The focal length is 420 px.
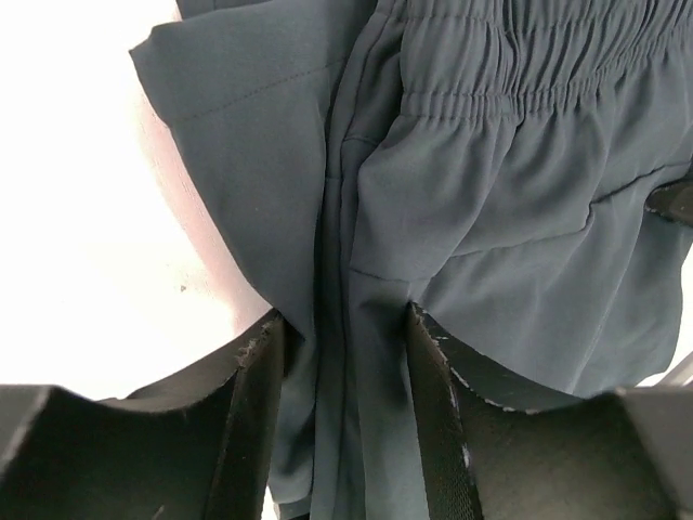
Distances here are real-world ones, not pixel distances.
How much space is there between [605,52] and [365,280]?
118 millimetres

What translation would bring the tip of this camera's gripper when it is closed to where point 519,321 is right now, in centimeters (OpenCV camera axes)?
(7.4, 0.8, 2.0)

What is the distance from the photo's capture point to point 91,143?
0.111m

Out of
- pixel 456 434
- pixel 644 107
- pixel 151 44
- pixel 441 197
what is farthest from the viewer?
pixel 644 107

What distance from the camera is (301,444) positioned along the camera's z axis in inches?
5.91

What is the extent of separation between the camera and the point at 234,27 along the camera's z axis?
106mm

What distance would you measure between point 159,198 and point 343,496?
125mm

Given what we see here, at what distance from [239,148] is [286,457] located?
106mm

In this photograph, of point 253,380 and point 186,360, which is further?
point 186,360

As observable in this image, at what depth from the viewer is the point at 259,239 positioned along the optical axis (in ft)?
0.409

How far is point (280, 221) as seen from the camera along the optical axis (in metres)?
0.125

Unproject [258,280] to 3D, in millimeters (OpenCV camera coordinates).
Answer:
(-26, 6, 128)

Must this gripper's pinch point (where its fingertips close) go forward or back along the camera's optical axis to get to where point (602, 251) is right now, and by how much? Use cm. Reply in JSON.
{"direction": "forward", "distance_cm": 4.0}

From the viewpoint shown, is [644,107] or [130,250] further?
[644,107]

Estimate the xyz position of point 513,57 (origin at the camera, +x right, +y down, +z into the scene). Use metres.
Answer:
(0.055, -0.064, 0.133)

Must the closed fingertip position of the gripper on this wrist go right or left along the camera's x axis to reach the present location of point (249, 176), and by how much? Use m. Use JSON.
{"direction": "left", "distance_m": 0.024}

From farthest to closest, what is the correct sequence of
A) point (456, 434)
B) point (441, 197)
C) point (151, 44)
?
point (441, 197), point (151, 44), point (456, 434)

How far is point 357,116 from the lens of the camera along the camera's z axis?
0.415 feet

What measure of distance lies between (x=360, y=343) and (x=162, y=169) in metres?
0.078

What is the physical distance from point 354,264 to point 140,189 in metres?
0.065

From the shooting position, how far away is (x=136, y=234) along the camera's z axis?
12.1 centimetres

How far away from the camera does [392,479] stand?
5.56 inches

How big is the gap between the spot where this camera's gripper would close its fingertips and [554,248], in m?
0.094

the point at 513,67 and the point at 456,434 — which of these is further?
the point at 513,67

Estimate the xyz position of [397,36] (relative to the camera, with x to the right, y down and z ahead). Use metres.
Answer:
(0.016, -0.065, 0.122)

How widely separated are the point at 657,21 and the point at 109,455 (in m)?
0.208

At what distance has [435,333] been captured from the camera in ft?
0.376
